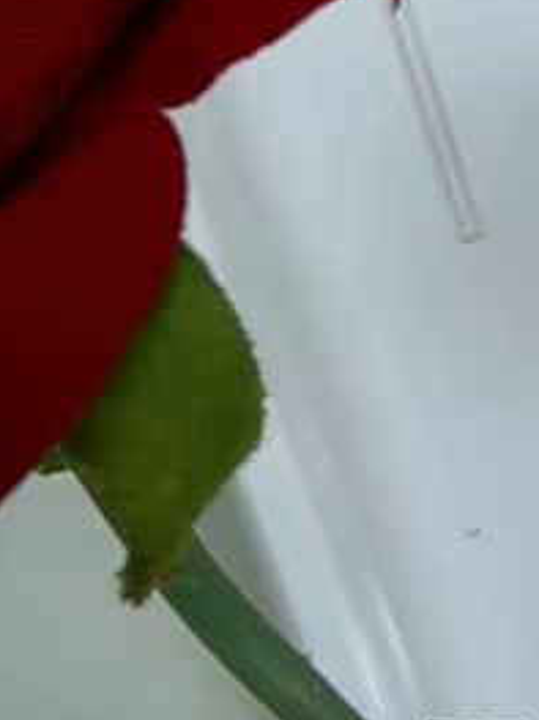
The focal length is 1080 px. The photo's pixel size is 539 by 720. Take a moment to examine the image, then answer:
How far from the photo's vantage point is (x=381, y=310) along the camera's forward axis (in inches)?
10.33

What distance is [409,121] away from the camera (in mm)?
251

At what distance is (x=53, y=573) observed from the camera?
0.29 metres

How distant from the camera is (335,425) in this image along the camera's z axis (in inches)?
10.57

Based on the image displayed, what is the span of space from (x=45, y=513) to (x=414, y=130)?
133 millimetres

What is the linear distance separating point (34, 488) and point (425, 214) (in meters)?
0.12

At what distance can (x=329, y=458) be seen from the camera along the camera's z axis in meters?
0.27

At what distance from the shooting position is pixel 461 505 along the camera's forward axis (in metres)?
0.28

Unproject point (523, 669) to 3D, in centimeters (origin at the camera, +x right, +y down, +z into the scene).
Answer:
(6.7, 8.0, 28.7)

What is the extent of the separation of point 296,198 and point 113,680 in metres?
0.14

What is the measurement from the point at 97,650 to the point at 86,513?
3.7 cm

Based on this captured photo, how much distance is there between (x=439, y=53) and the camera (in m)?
0.25

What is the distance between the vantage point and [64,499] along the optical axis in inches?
11.15

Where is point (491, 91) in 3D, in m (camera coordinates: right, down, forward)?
(0.053, -0.064, 0.249)

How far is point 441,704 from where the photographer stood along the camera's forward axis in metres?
0.29

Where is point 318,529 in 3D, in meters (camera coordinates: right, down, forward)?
(0.011, 0.037, 0.247)
